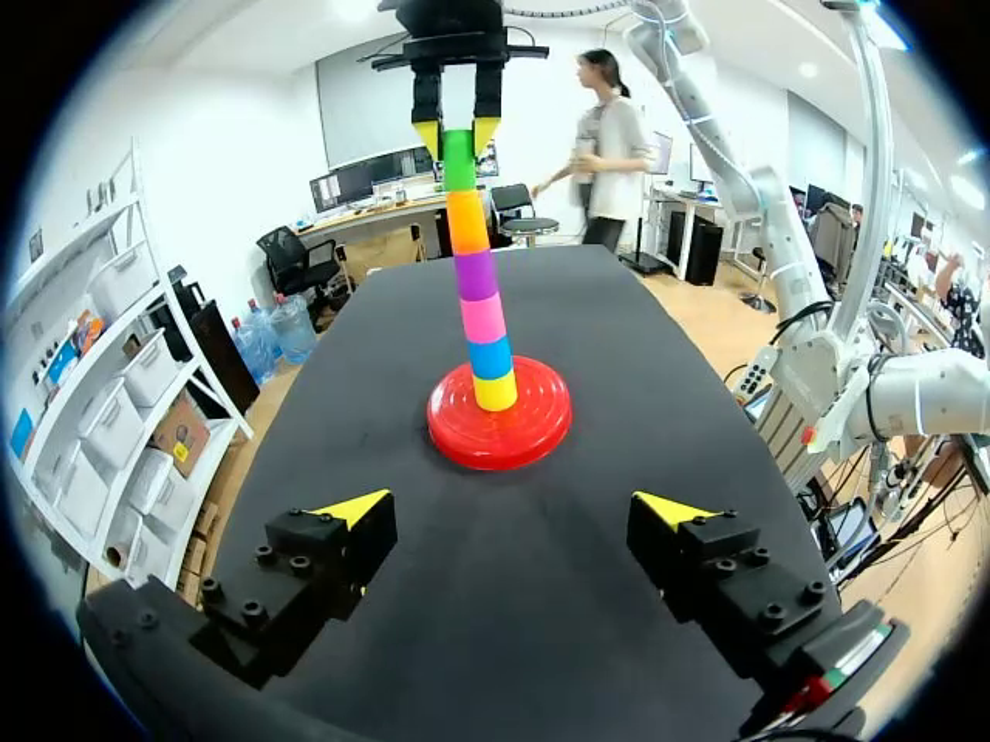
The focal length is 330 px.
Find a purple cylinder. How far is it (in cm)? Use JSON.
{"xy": [475, 269], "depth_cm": 27.1}
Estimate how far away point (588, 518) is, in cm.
28.0
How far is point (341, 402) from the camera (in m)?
0.435
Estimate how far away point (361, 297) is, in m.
0.733
